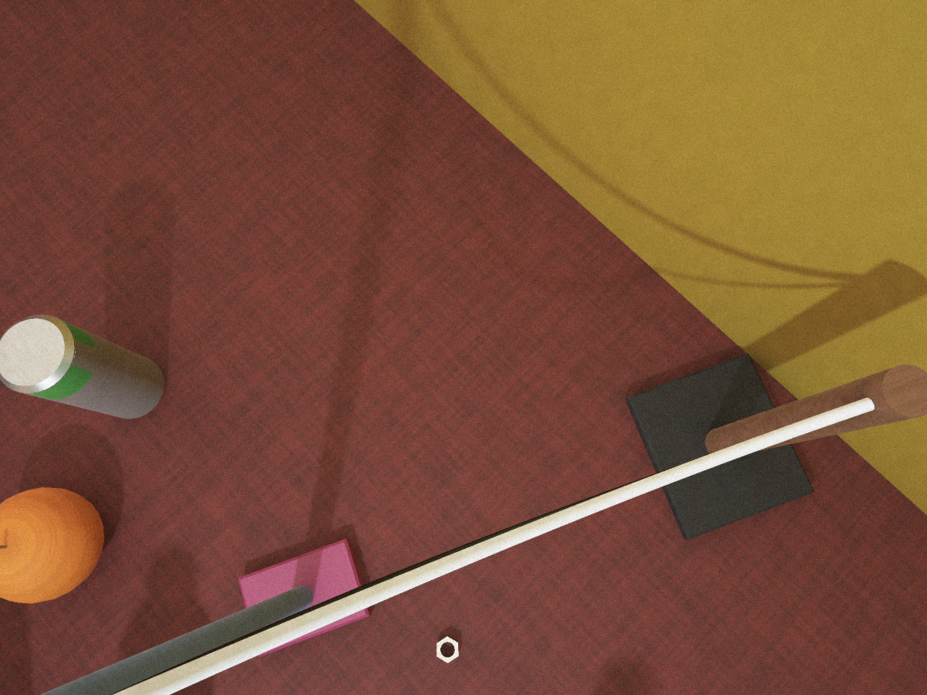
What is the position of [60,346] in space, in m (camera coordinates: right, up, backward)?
(-0.262, 0.001, -0.429)

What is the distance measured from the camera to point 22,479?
1.782ft

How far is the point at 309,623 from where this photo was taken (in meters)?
0.219

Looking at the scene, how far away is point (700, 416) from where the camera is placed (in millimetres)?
524

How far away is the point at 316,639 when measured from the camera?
507 millimetres

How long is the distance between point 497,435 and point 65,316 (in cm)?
38.9

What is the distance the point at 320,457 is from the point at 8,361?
22.5cm

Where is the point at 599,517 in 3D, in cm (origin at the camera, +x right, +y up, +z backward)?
(10.8, -13.4, -52.3)

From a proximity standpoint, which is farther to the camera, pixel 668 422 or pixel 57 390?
pixel 668 422

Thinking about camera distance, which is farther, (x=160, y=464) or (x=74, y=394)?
(x=160, y=464)

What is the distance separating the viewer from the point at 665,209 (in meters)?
0.486

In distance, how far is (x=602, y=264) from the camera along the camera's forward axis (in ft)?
1.878

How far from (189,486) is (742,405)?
1.478 feet

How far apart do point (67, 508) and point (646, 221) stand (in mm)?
486

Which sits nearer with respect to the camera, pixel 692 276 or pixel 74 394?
pixel 74 394

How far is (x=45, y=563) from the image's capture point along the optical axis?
0.461 meters

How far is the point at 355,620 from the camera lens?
1.631 ft

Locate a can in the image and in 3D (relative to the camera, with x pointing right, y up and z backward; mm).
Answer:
(78,368), at (-256, -14, -438)
